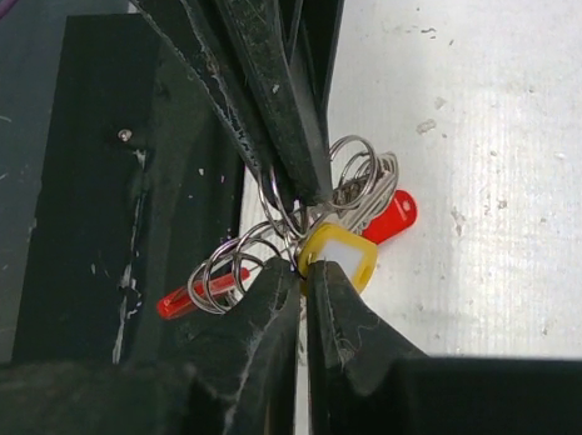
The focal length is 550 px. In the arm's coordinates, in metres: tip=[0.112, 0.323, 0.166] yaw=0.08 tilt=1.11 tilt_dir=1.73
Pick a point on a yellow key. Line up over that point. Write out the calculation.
Yellow key: at (344, 249)
Where the gripper would land: (353, 304)
Error right in the image ~ 0.011 m
Error up in the image ~ 0.008 m
Image right, in the arm's axes = (cos(yaw), sin(yaw)) = (cos(0.08), sin(0.08)) = (0.997, 0.080)
Image up, in the arm's axes = (-sin(yaw), cos(yaw)) = (-0.080, 0.997)
Move = error right * image right + error up * image up = 0.011 * (0.997, 0.080) + 0.008 * (-0.080, 0.997) = (0.010, 0.009) m
New position = tip + move = (0.112, 0.323) + (0.010, 0.009) = (0.122, 0.332) m
Length of the move = sqrt(0.010**2 + 0.009**2) = 0.013 m
Lined up before moving (within 0.02 m)? 0.013 < 0.02, so yes
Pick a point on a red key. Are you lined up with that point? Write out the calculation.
Red key: at (174, 305)
Where the gripper would land: (353, 304)
Error right in the image ~ -0.098 m
Error up in the image ~ -0.001 m
Image right, in the arm's axes = (cos(yaw), sin(yaw)) = (cos(0.08), sin(0.08)) = (0.997, 0.080)
Image up, in the arm's axes = (-sin(yaw), cos(yaw)) = (-0.080, 0.997)
Move = error right * image right + error up * image up = -0.098 * (0.997, 0.080) + (-0.001) * (-0.080, 0.997) = (-0.098, -0.009) m
New position = tip + move = (0.112, 0.323) + (-0.098, -0.009) = (0.014, 0.314) m
Length of the move = sqrt((-0.098)**2 + (-0.009)**2) = 0.098 m
Lined up (within 0.02 m)? 0.098 >= 0.02, so no
